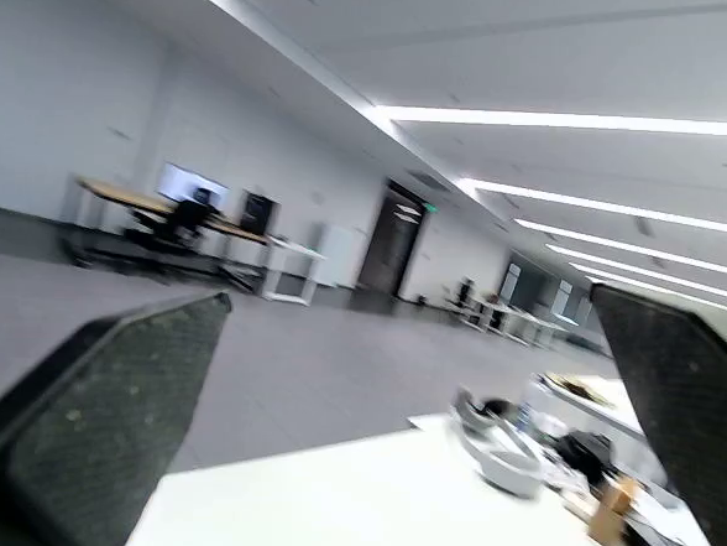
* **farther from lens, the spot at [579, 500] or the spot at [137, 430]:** spot at [579, 500]
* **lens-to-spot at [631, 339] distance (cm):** 7.5
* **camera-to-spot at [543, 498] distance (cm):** 76.3
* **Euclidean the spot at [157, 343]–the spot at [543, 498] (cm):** 93.3
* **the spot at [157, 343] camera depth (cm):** 7.0
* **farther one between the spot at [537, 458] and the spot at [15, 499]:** spot at [537, 458]
